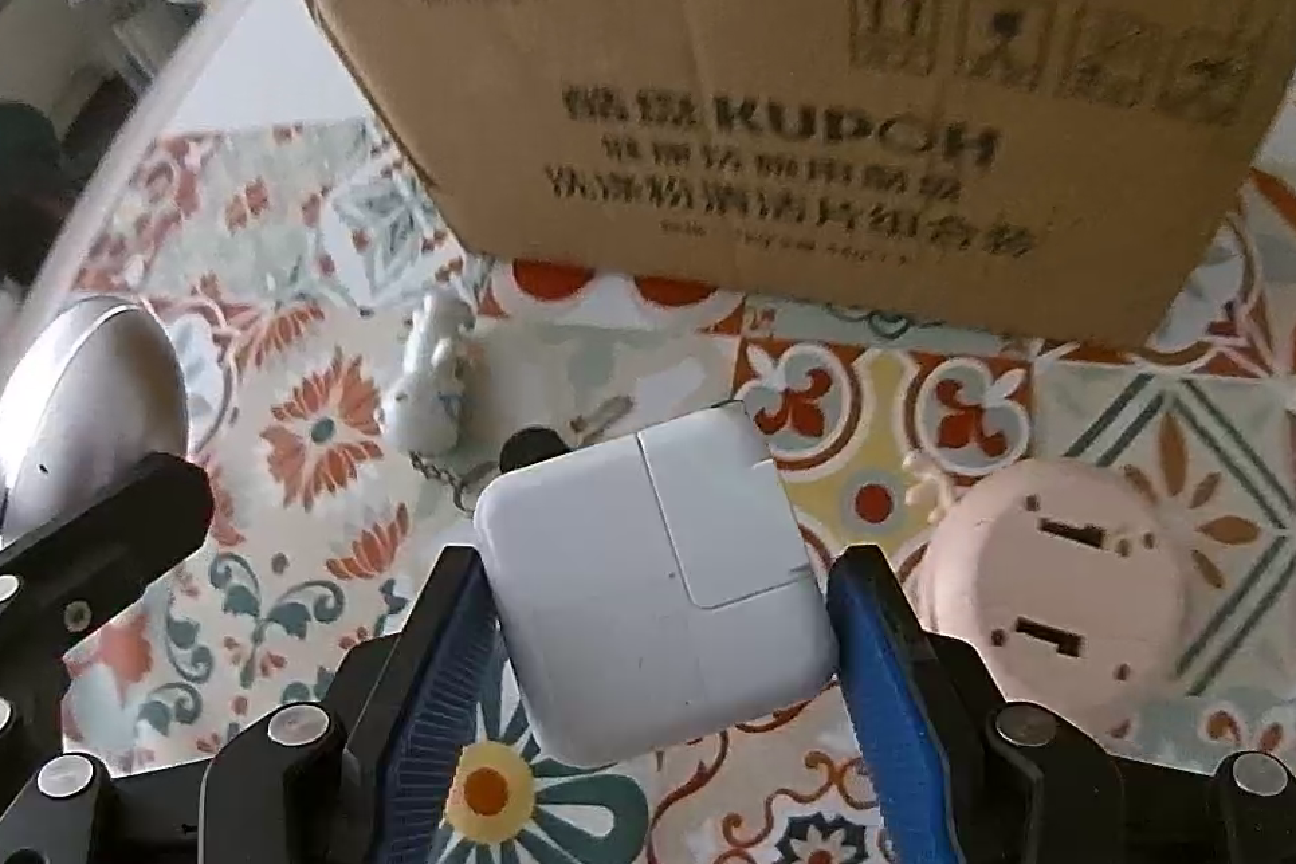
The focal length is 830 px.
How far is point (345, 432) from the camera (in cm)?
26.7
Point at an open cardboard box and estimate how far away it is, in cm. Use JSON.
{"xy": [784, 79], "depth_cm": 16.9}
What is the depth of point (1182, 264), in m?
0.180
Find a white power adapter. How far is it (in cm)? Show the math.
Location: (663, 589)
Edge pixels: (504, 636), (803, 541)
Apparent span = √((803 − 504)² + (636 − 541)²) = 314 px
True span ≈ 4.0 cm
Distance = focal length × true span / apparent span = 830 × 4.0 / 314 = 10.6 cm
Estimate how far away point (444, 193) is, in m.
0.251
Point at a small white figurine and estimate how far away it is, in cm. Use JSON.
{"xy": [435, 388], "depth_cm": 24.2}
